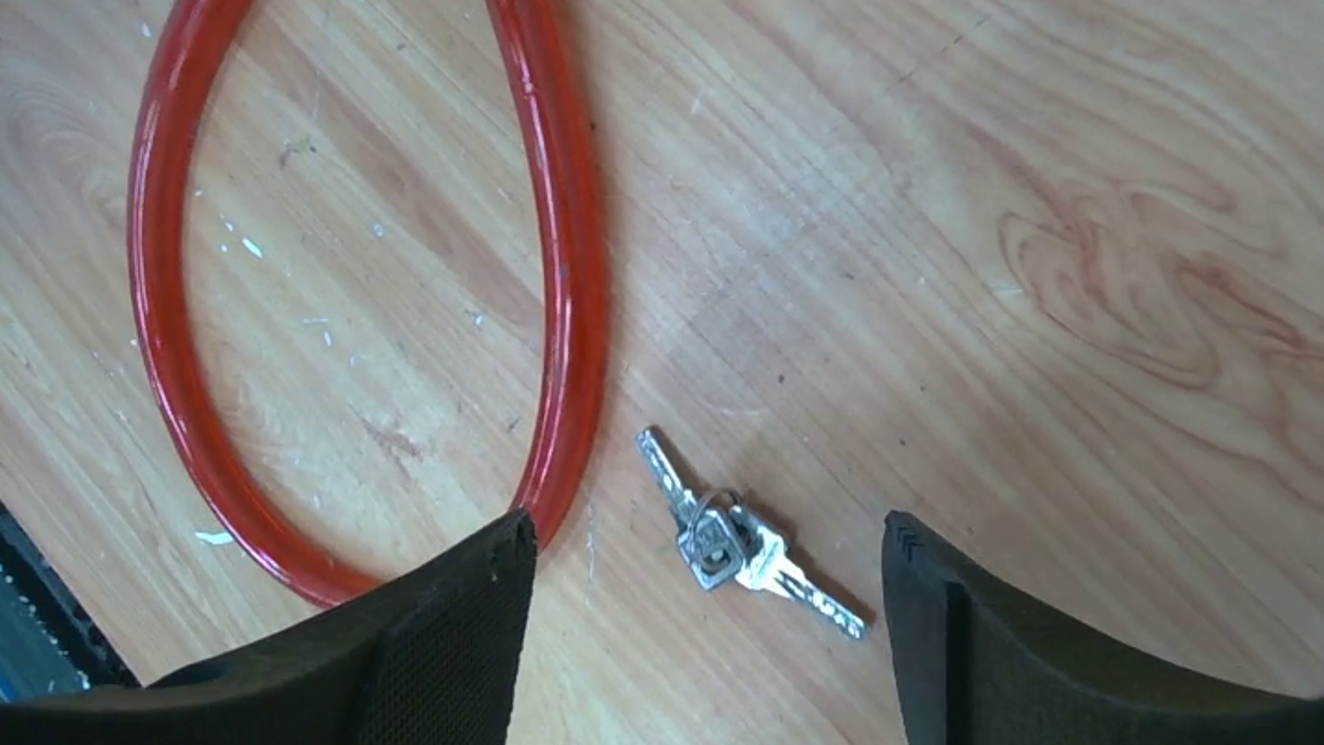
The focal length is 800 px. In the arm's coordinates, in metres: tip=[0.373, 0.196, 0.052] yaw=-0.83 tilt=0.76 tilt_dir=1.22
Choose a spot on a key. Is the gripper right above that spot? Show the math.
Key: at (769, 574)
Where the gripper would land: (777, 485)
Gap right in the image ≈ 0.000 m
Gap up in the image ≈ -0.021 m
Image right, in the arm's axes = (cos(yaw), sin(yaw)) = (cos(-0.83), sin(-0.83)) = (0.675, -0.738)
Image up, in the arm's axes = (-sin(yaw), cos(yaw)) = (0.738, 0.675)
Move = gap right × image right + gap up × image up = 0.000 × (0.675, -0.738) + (-0.021) × (0.738, 0.675) = (-0.015, -0.014) m
Goal = tip + move = (0.373, 0.196) + (-0.015, -0.014) = (0.358, 0.182) m
Length of the move = √((-0.015)² + (-0.014)²) = 0.021 m
Lined up (within 0.02 m)? 0.021 ≥ 0.02, so no
